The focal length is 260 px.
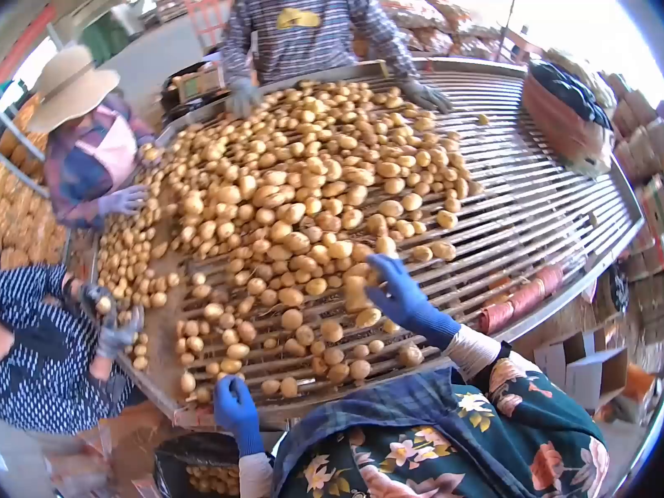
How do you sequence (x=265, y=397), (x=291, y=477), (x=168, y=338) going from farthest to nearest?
(x=168, y=338), (x=265, y=397), (x=291, y=477)

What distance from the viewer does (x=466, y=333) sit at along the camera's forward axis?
334 mm

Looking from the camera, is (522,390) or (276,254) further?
(276,254)

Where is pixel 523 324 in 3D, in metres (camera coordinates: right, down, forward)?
(0.410, 0.154, 0.409)

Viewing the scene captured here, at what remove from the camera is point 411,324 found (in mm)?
371

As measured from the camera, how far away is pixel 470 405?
19.1 cm

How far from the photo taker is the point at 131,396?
1.639 feet

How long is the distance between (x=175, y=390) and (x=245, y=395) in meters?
0.241

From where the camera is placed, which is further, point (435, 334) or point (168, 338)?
point (168, 338)

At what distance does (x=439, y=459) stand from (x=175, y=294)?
24.92 inches

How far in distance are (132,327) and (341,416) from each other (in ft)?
1.541

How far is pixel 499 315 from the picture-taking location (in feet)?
1.418

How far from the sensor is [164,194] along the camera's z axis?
660 millimetres

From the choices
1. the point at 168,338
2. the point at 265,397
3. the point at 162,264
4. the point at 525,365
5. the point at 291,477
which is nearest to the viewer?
the point at 291,477

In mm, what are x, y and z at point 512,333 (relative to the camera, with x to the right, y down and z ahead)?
(385, 173, 415)

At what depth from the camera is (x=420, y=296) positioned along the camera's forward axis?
39.1 centimetres

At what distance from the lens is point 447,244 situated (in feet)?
1.699

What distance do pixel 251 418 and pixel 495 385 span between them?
0.406m

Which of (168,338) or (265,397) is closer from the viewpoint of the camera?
(265,397)

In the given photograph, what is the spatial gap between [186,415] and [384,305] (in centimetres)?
49.4

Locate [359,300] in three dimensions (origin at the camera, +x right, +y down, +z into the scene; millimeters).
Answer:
(53, 98, 477)

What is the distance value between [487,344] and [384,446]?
235 mm

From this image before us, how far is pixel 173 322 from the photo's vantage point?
531 mm
